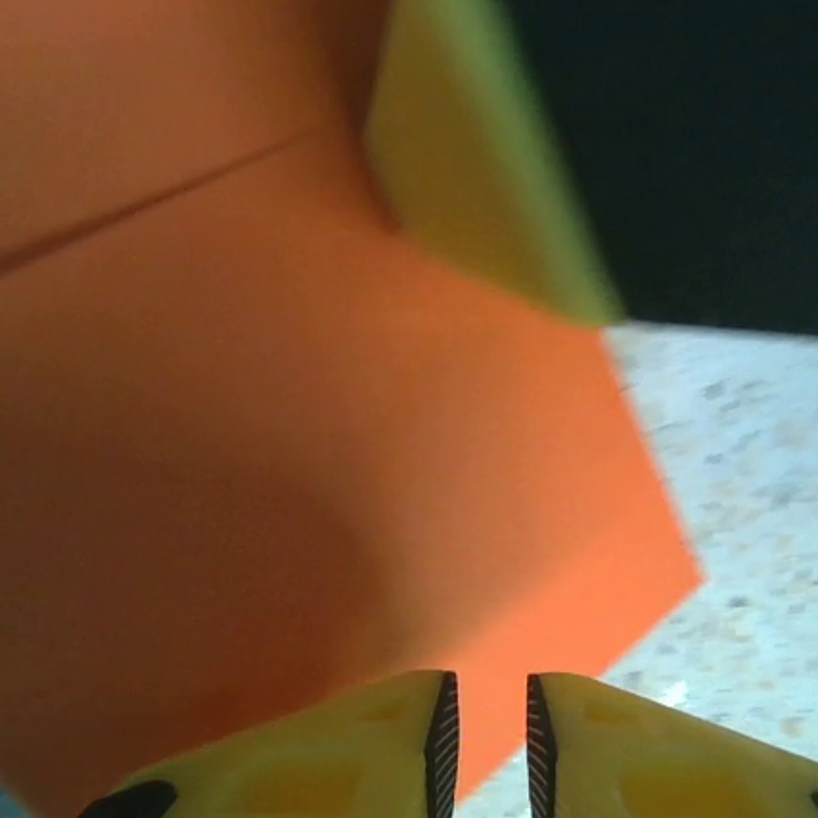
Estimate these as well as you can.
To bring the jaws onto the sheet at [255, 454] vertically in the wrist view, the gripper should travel 0.03 m up.
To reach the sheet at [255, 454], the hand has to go left.
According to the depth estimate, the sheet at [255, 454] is 0.09 m from the camera.
